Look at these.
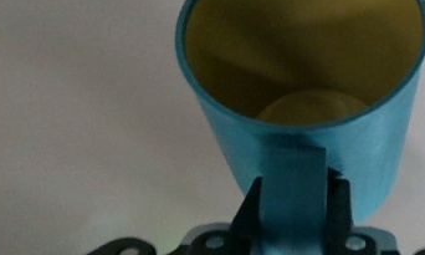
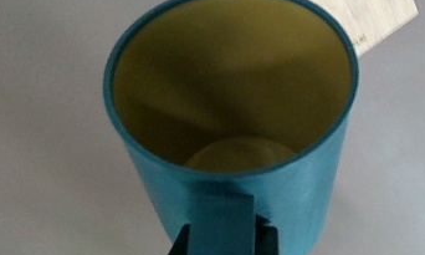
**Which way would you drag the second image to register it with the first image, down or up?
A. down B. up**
B.

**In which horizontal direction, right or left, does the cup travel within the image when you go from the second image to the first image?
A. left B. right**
B.

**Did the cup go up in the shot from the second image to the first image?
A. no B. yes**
B.

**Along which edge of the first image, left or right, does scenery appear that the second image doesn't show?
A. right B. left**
B.

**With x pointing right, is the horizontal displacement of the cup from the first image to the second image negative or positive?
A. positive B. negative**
B.

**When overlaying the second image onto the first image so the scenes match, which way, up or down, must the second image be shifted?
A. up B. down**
A.

